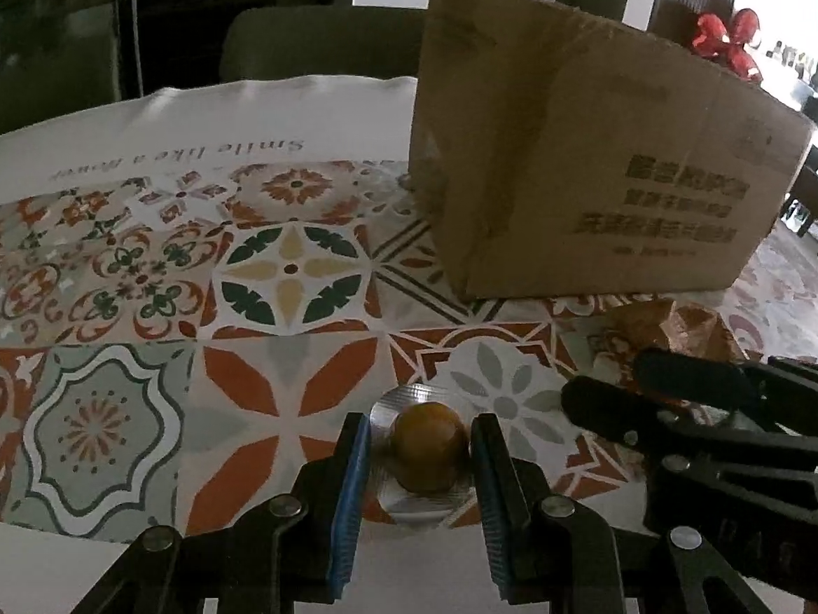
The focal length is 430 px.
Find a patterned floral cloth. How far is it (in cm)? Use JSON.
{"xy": [111, 361], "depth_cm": 16.8}
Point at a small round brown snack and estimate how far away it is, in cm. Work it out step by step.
Position in the image: (426, 437)
Edges: (429, 402), (429, 492)
Size in pixels = 492 - 402 = 90 px
Actual size ≈ 2.7 cm
Distance from the camera = focal length × actual size / size in pixels = 430 × 2.7 / 90 = 12.9 cm
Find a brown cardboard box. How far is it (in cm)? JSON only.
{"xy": [583, 155], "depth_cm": 16.6}
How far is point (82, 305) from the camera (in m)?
0.189
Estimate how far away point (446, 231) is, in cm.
23.2
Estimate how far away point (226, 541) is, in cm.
7.2
